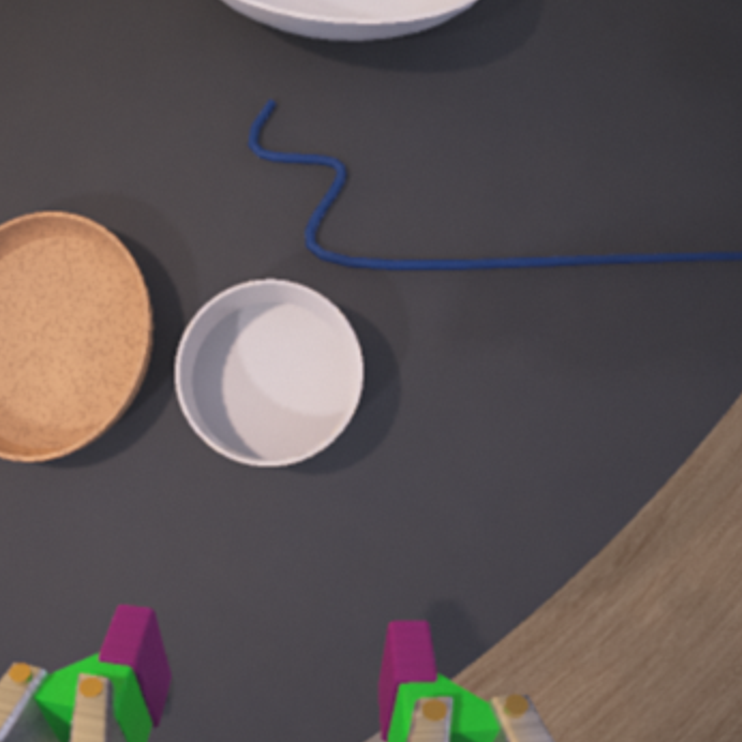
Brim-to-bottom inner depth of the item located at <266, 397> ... 29 mm
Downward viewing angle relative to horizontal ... 79°
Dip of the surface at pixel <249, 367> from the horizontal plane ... 0°
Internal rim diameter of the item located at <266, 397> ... 74 mm
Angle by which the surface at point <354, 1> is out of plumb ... 90°
